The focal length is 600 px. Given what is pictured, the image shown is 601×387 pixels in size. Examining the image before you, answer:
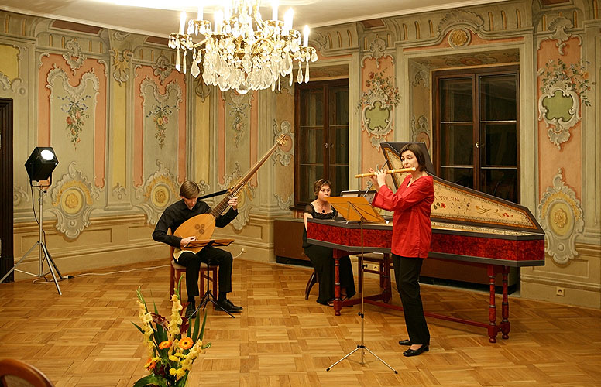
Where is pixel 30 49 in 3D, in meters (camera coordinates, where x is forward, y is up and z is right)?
(7.03, 1.68, -3.15)

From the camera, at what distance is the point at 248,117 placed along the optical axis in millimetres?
8250

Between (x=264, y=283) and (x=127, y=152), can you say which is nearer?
(x=264, y=283)

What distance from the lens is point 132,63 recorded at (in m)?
8.12

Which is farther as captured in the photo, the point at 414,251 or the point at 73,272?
the point at 73,272

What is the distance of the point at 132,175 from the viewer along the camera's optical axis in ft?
27.0

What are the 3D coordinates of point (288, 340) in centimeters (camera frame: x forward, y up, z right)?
(467, -114, -9)

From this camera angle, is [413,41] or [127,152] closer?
[413,41]

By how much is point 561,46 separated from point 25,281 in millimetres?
6230

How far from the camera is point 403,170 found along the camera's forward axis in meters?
4.26

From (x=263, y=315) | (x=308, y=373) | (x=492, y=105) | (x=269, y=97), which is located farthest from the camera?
(x=269, y=97)

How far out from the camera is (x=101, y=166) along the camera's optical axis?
786 centimetres

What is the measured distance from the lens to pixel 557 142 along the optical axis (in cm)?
588

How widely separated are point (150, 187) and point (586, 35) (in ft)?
18.8

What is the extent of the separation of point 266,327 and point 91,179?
12.7ft

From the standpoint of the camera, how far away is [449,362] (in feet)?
13.6

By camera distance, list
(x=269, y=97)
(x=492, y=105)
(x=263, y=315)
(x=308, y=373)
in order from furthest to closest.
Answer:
(x=269, y=97) → (x=492, y=105) → (x=263, y=315) → (x=308, y=373)

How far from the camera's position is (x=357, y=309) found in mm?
5680

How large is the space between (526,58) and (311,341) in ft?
11.8

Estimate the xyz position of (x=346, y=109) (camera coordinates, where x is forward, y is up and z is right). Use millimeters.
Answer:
(7855, 1097, 602)

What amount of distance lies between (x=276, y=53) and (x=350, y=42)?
2988mm

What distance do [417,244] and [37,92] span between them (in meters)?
5.14

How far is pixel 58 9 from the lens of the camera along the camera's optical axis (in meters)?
6.37
